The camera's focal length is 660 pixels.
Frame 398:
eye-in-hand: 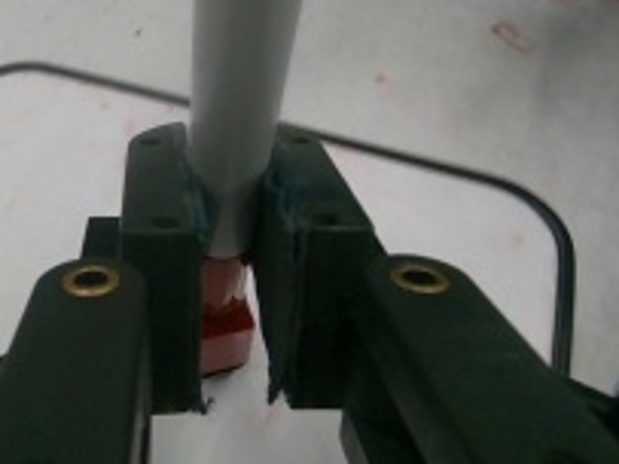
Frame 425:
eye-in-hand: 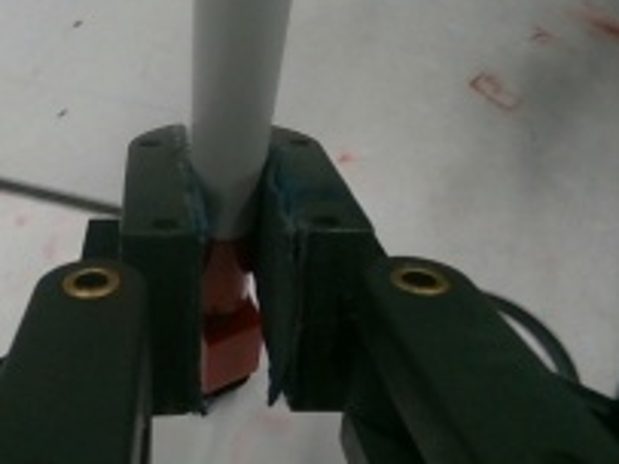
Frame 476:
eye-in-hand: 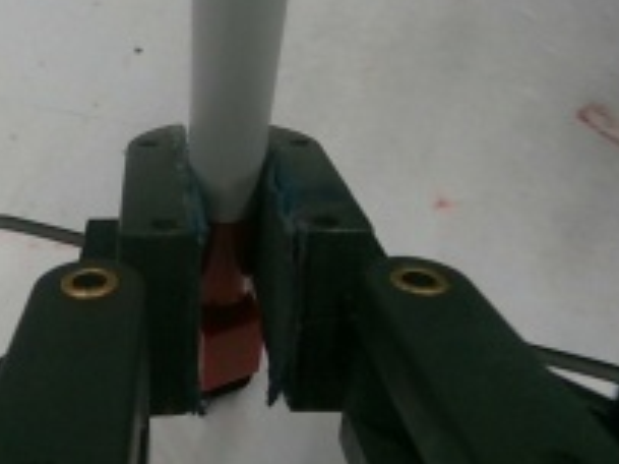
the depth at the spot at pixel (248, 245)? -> ~3.9in
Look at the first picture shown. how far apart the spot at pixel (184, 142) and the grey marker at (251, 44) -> ~1.1in
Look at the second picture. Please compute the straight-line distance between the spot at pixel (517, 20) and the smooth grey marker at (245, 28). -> ~5.9in
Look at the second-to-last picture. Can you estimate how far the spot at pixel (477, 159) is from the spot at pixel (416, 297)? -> ~4.2in
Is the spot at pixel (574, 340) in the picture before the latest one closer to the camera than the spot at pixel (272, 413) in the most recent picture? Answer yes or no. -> no
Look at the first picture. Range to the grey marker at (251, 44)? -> ~3.1in
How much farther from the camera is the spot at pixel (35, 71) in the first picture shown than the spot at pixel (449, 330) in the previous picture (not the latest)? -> 4.6in
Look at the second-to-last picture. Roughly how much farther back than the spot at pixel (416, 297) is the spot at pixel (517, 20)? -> ~5.2in
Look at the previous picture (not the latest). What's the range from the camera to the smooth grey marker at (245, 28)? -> ~2.8in
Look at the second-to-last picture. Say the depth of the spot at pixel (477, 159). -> ~6.7in
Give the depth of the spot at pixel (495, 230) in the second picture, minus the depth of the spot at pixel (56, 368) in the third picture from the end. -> 3.9in
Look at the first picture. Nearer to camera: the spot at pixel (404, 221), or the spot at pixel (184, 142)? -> the spot at pixel (184, 142)
